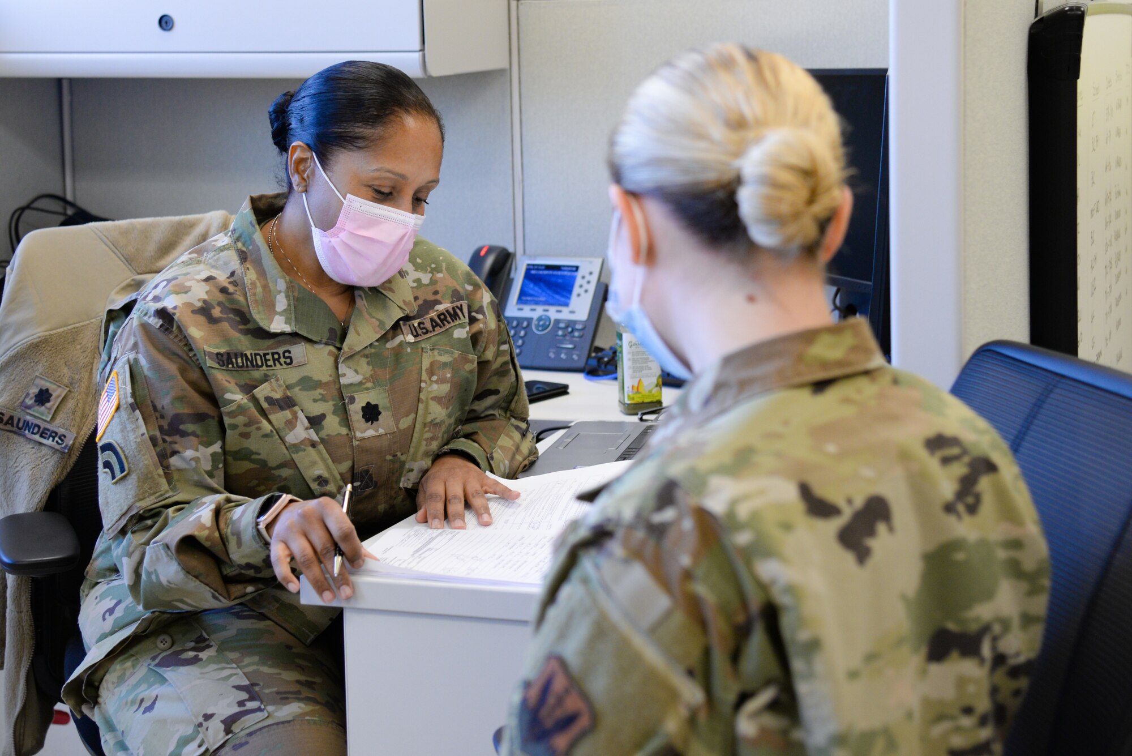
Input: distance camera the blue face mask at [635, 308]
(Unit: m) Digits only.
Output: 1.18
Input: How long does the printed form at [496, 540] measure from end to end, in m? Digits only.
Output: 0.27
Input: Which of the office phone and the laptop computer is at the front, depth-wise?
Output: laptop computer
Input: For the computer monitor and the pink face mask at [363, 240], which is farther from the camera?
Output: computer monitor
